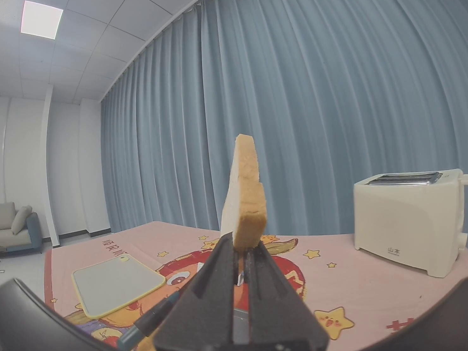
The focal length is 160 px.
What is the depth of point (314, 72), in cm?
83.5
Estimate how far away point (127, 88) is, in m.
2.111
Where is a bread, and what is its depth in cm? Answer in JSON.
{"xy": [245, 200], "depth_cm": 7.4}
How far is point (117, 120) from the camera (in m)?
2.259
